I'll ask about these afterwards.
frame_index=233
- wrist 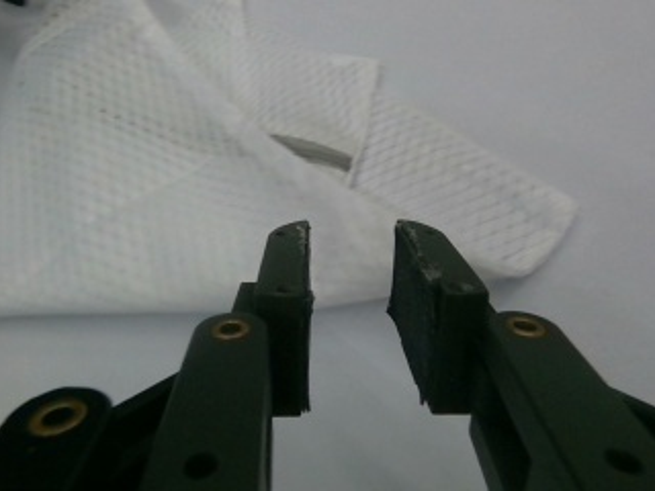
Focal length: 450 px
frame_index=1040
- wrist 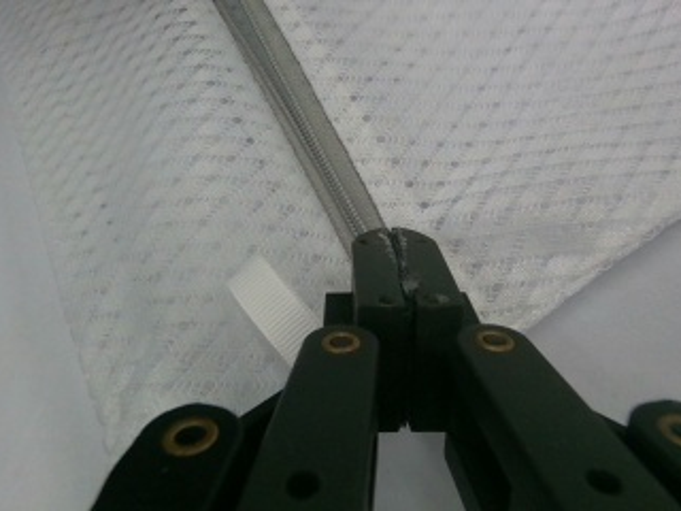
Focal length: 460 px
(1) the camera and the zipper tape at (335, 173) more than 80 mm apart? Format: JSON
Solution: {"estimate": true}
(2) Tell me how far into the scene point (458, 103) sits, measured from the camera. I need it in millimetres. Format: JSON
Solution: {"estimate_mm": 130}
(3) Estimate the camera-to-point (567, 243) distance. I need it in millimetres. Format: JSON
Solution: {"estimate_mm": 105}
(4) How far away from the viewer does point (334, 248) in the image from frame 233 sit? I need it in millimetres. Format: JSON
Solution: {"estimate_mm": 183}
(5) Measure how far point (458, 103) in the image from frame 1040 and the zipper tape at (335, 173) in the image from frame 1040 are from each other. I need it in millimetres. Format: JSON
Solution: {"estimate_mm": 47}
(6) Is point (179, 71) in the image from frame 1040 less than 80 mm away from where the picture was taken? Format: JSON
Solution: {"estimate": false}
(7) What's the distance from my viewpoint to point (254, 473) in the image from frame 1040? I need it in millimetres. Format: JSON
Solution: {"estimate_mm": 48}
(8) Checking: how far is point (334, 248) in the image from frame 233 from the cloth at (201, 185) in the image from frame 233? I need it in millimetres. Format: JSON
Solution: {"estimate_mm": 76}
